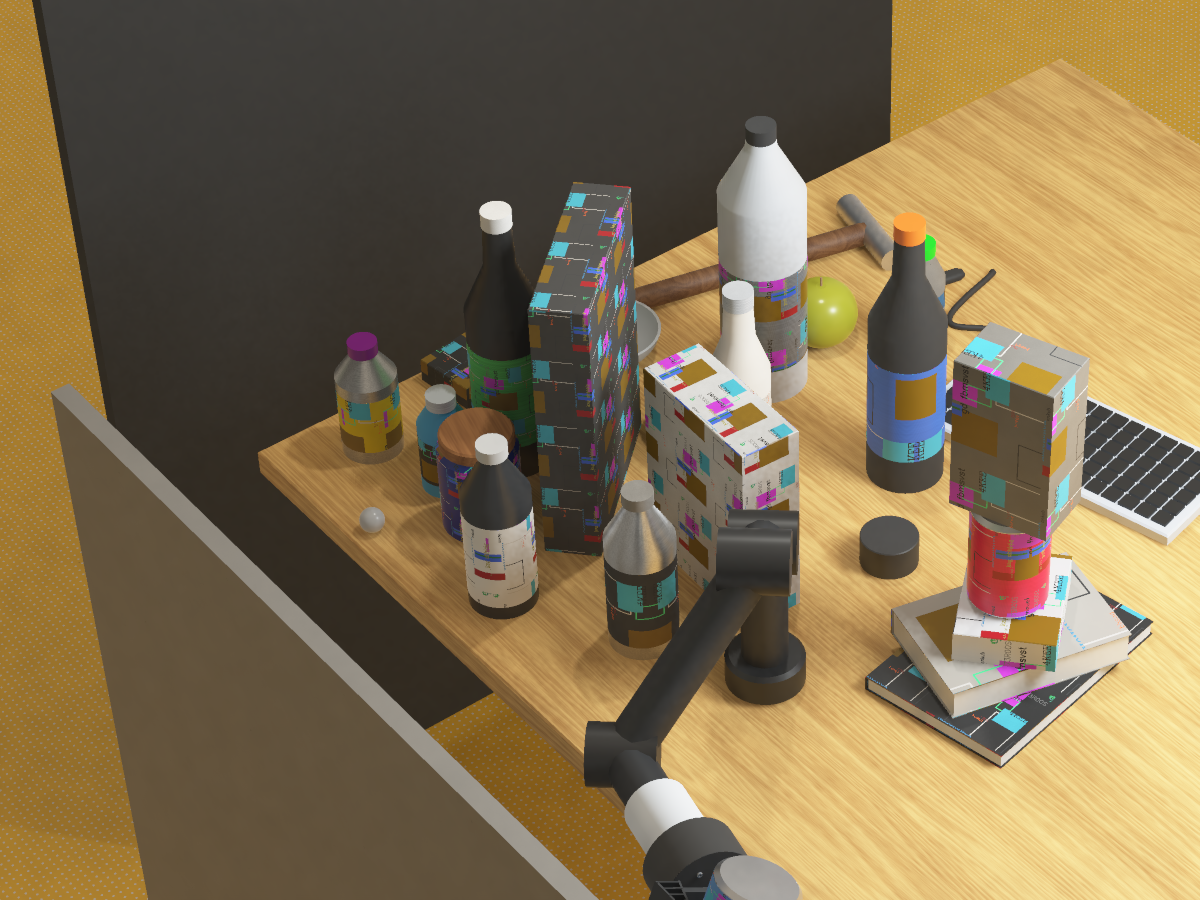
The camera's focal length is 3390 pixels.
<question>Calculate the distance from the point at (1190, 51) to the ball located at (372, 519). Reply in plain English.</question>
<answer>The direct distance between the point at (1190, 51) and the ball located at (372, 519) works out to 2.48m.</answer>
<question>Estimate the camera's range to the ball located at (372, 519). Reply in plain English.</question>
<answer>The range from the camera to the ball located at (372, 519) is 3.27m.</answer>
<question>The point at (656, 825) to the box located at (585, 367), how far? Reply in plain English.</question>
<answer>The point at (656, 825) and the box located at (585, 367) sit about 0.50m from each other.</answer>
